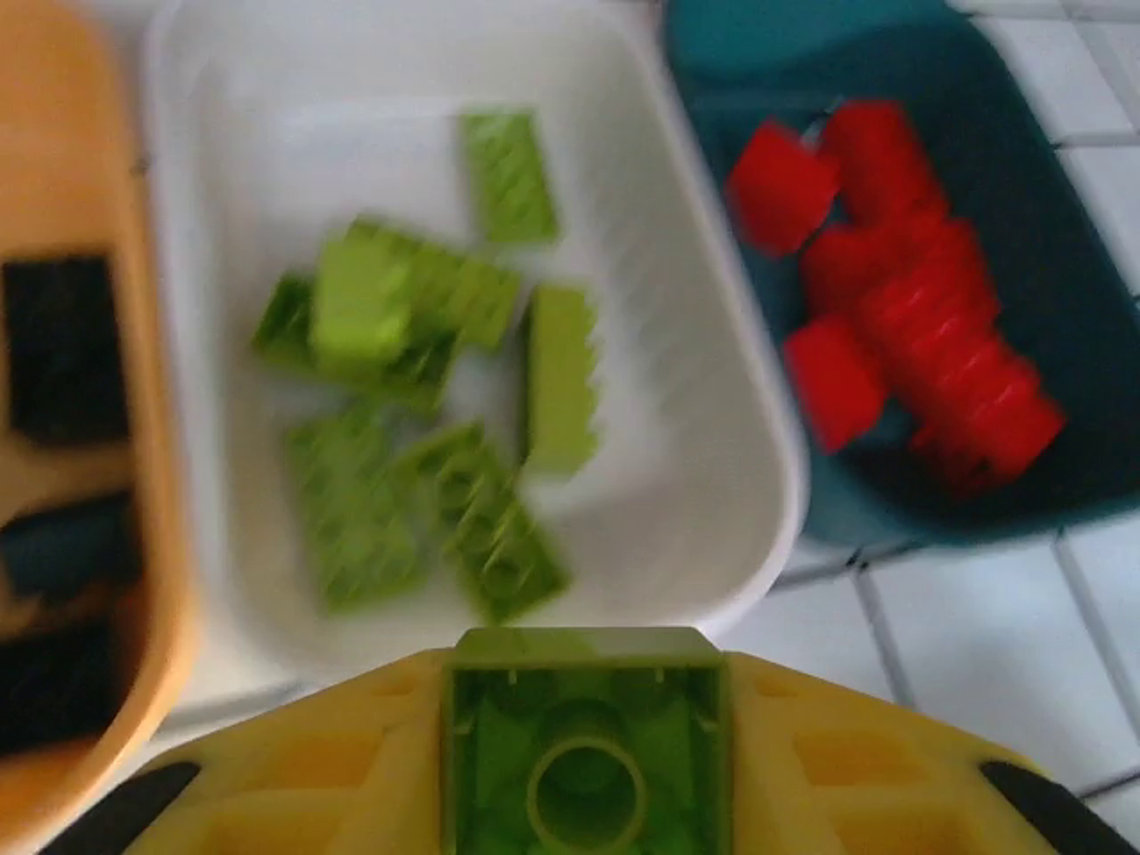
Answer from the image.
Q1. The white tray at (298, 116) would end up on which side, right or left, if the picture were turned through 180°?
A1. right

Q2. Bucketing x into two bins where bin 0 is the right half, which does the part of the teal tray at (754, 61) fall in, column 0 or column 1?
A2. column 0

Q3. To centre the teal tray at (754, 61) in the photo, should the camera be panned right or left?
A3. right

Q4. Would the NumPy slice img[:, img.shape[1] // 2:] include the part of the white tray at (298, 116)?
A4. no

